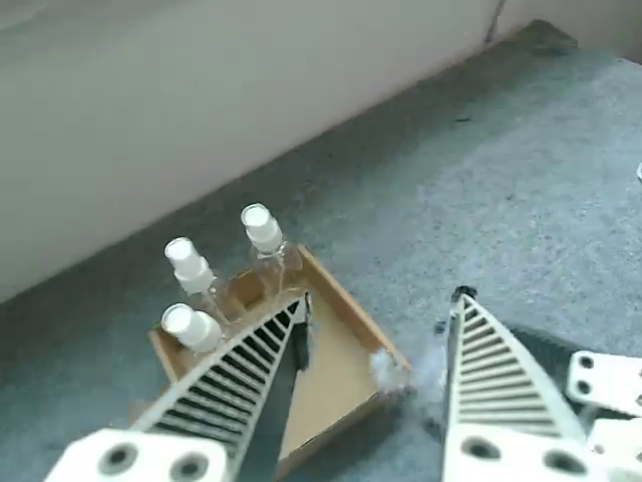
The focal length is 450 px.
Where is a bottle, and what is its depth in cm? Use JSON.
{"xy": [275, 256], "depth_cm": 34.4}
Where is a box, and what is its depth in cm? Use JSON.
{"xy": [335, 392], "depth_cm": 36.6}
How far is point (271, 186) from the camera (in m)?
0.534
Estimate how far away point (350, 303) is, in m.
0.371
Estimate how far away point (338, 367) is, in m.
0.378
